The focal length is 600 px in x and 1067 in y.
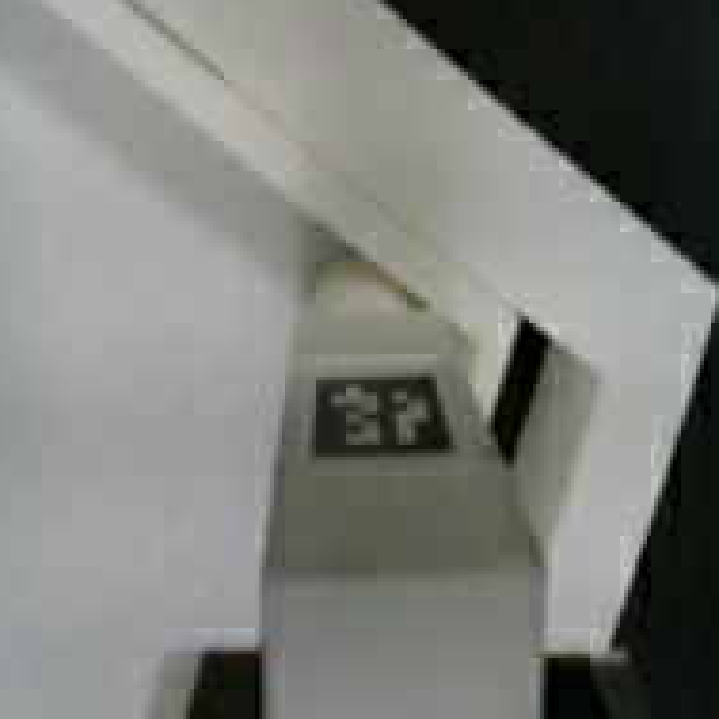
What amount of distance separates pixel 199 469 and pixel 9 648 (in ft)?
0.20

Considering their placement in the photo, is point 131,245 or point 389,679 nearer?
point 389,679

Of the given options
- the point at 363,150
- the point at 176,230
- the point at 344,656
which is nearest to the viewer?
the point at 344,656

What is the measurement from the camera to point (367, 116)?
123mm

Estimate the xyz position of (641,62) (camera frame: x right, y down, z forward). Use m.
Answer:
(0.071, -0.042, 0.153)

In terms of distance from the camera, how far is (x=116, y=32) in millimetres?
119

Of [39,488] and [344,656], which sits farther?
[39,488]

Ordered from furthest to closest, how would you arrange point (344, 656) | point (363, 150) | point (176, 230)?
point (176, 230) → point (363, 150) → point (344, 656)

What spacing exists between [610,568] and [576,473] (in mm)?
16

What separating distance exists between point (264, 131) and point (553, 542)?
8.2 centimetres

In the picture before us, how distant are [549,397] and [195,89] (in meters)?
0.09

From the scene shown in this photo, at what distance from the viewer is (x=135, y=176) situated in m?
0.15

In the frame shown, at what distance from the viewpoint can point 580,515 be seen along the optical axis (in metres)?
0.14

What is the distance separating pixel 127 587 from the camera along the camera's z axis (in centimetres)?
16.7

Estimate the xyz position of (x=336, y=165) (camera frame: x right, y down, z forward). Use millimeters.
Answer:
(-5, -23, 125)

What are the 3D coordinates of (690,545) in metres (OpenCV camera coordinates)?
(0.094, 0.030, 0.172)

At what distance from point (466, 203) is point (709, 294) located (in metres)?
0.05

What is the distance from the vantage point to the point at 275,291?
157 mm

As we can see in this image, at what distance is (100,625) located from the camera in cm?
16.8

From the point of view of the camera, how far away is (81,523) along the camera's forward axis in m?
0.16

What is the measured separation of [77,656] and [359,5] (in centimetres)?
12.7

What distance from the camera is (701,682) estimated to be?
0.18 metres

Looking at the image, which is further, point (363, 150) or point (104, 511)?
point (104, 511)
